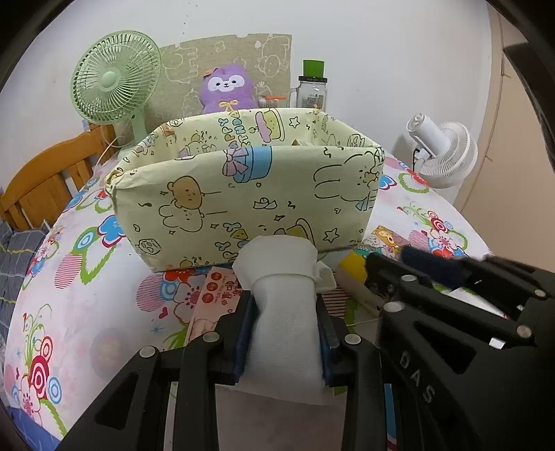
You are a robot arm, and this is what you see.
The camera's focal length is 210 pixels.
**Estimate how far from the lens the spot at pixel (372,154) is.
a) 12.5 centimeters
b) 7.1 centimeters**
a)

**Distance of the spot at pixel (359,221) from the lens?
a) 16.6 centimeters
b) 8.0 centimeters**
a)

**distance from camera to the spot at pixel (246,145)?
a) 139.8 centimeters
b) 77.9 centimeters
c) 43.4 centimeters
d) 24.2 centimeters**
d)

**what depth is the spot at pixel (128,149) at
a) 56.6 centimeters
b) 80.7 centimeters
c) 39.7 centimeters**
c)

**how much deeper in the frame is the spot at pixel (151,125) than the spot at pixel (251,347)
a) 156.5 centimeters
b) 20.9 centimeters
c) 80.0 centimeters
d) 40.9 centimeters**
d)

